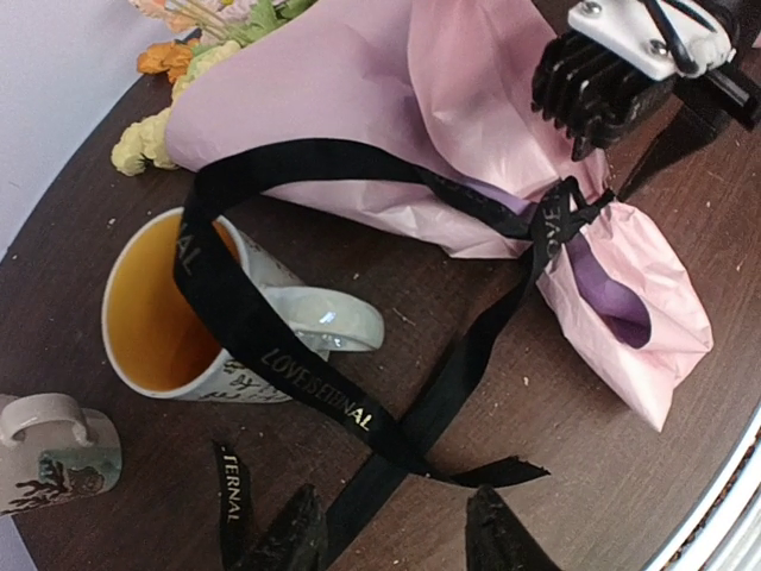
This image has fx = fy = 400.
forward gap from the gripper tips along the gripper's pointing direction to the white patterned mug near [164, 353] - 9.3 centimeters
lateral correction for the white patterned mug near [164, 353] - Left
